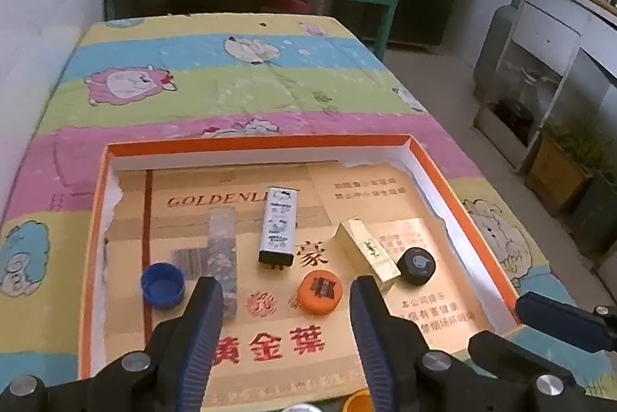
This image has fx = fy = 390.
Q1. Suppose a caption reads 'the orange round lid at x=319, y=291 appears on the right side of the blue cap at x=161, y=282'. Is the caption in error?
A1. no

Q2. Sweeping sideways from the photo's centre, which direction gets you to the blue cap at x=161, y=282 before you hit the edge, right or left?
A2. left

